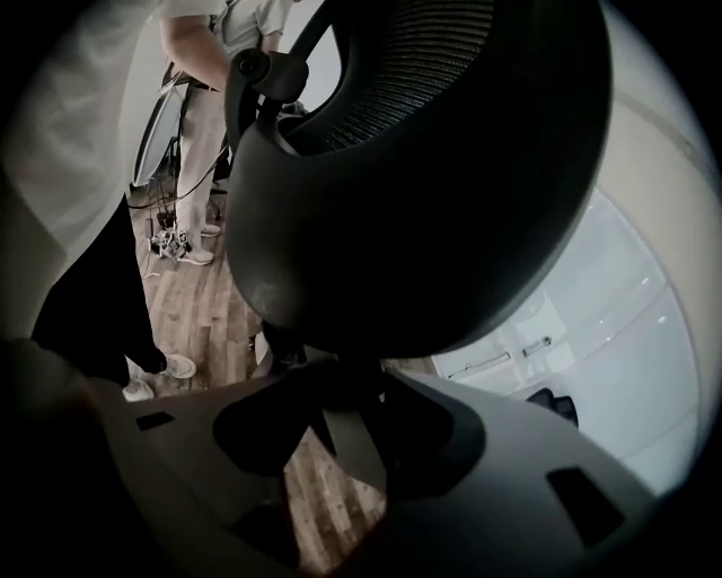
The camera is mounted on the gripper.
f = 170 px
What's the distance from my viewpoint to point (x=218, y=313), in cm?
About 92.8 centimeters from the camera.
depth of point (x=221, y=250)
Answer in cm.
That's 120.3 centimeters.
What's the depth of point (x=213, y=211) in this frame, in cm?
It's about 132.8 centimeters away.
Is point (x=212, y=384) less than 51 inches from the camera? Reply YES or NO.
YES
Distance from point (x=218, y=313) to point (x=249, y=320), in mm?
It comes to 219 millimeters.
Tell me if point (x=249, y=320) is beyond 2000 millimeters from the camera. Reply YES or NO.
NO
